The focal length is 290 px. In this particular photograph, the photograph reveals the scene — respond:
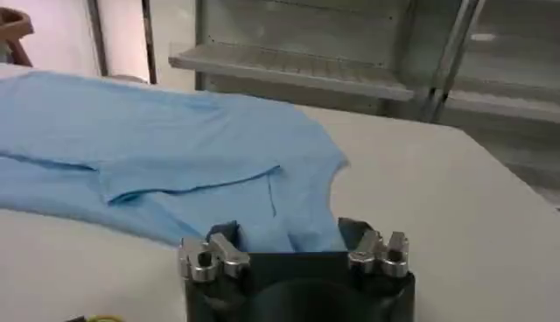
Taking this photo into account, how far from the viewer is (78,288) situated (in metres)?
0.183

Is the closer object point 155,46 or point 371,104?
point 155,46

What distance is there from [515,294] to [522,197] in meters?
0.186

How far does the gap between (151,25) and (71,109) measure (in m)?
0.643

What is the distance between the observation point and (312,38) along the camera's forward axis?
4.325 ft

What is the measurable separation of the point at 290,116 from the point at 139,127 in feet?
0.771

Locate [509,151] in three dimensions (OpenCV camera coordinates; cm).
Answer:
(113.0, -7.4, 143.1)

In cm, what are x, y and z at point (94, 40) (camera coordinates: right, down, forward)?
(-109.3, -72.9, 166.3)

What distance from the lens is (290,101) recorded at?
1439 millimetres

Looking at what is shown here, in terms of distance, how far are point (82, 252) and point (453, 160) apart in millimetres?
454

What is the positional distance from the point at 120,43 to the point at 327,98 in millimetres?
1251

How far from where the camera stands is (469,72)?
4.222 ft

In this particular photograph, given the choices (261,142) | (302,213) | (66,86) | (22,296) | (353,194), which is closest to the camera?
(22,296)

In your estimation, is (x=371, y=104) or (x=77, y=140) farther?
(x=371, y=104)

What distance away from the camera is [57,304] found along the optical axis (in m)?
0.172

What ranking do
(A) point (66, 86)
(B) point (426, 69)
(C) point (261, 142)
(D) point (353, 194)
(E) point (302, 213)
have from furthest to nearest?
(B) point (426, 69), (A) point (66, 86), (C) point (261, 142), (D) point (353, 194), (E) point (302, 213)

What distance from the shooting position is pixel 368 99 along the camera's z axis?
1.380m

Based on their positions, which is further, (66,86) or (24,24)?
(24,24)

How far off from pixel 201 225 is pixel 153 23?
38.97 inches

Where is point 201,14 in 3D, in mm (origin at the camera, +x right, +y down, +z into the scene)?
(-374, -695, 1317)

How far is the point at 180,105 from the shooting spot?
0.480 metres

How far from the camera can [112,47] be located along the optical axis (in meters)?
1.685

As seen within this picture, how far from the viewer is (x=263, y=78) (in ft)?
3.465
